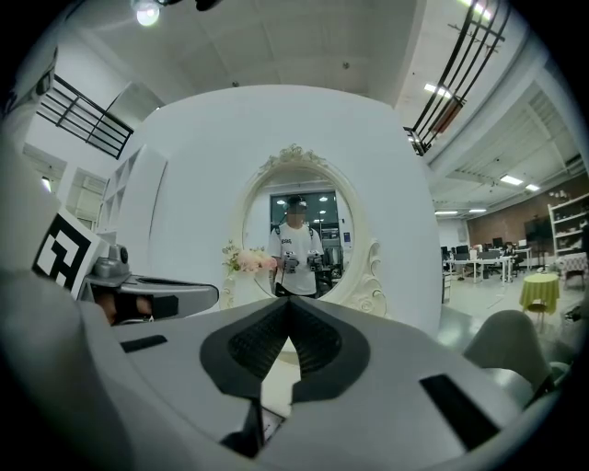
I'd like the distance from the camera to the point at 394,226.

The camera is separated from the point at 394,226 by 468 millimetres.

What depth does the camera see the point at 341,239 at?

In this image, the depth of the point at 341,239 is roughly 517 millimetres.

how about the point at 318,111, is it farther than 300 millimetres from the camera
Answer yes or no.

Yes

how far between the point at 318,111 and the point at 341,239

Measured in 3D, the distance from the point at 318,111 to the point at 341,239 is 684 millimetres.

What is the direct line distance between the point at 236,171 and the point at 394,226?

The point at 236,171 and the point at 394,226 are 735 millimetres apart.

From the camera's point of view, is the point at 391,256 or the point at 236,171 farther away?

As for the point at 236,171 and the point at 391,256, the farther away is the point at 236,171.

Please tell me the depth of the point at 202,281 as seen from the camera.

Seen from the camera, the point at 202,281 lies at a depth of 568 millimetres.

